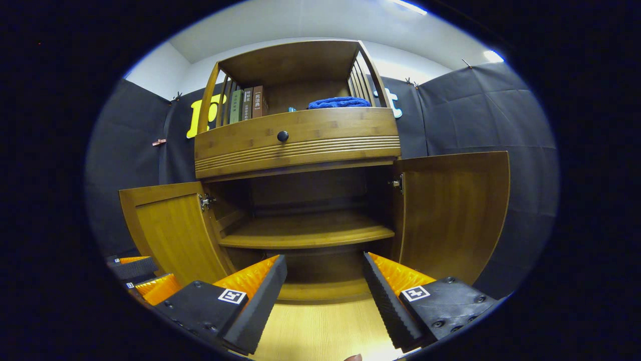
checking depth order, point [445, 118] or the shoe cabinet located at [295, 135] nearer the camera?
The shoe cabinet located at [295, 135]
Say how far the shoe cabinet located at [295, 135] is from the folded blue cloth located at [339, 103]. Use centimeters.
Roughly 20.7 cm
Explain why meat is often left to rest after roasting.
Resting lets the juices settle back through the meat, so less is lost when it is cut.
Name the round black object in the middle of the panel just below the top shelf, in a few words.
A round black knob
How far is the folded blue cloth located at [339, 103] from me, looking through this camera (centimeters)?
Roughly 42.8 cm
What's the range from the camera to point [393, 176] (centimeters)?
Roughly 39.7 cm
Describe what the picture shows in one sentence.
A wide-angle view shows a robot gripper in front of a brown wooden cabinet with its two lower doors open, with some items on its top shelf.
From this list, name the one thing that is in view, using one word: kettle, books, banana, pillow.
Books
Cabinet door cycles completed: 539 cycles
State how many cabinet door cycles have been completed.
539 cabinet door cycles have been completed.
